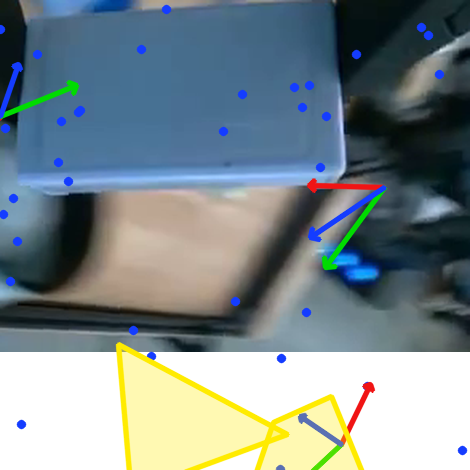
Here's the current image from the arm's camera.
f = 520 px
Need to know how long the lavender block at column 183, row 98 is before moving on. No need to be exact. ~61 mm.
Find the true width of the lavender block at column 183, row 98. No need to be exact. ~35 mm.
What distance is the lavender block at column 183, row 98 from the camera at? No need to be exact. ~98 mm.
